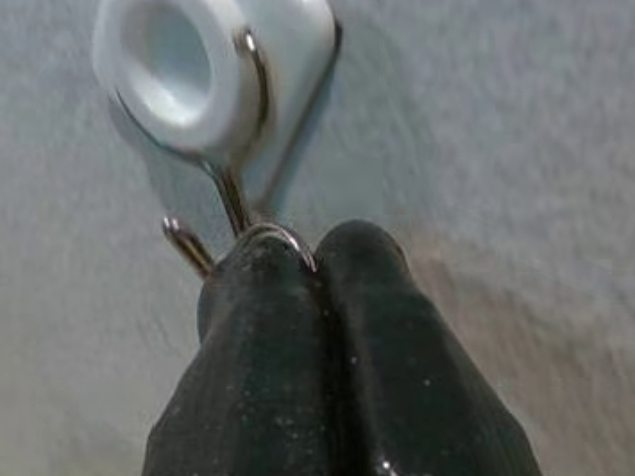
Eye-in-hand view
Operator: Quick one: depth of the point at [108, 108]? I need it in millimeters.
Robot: It's about 139 mm away.
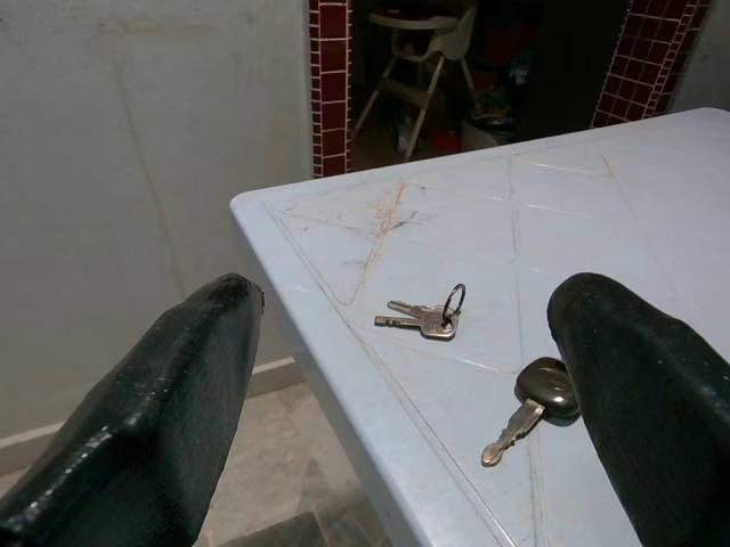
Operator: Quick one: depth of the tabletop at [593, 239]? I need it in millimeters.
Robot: It's about 381 mm away.
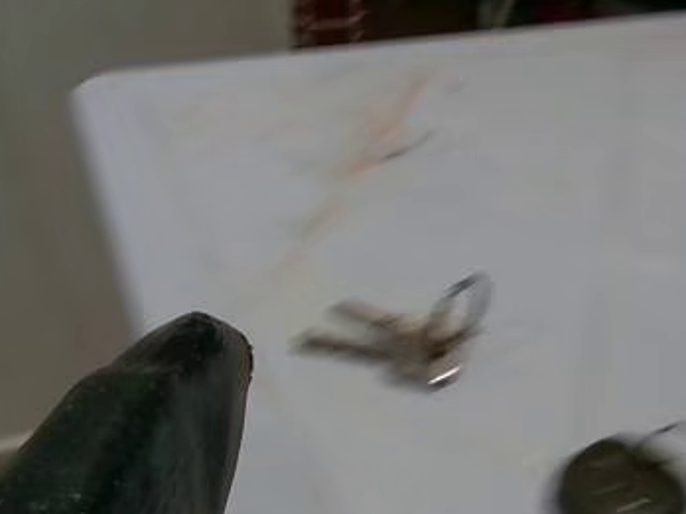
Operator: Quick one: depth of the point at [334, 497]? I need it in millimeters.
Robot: It's about 206 mm away.
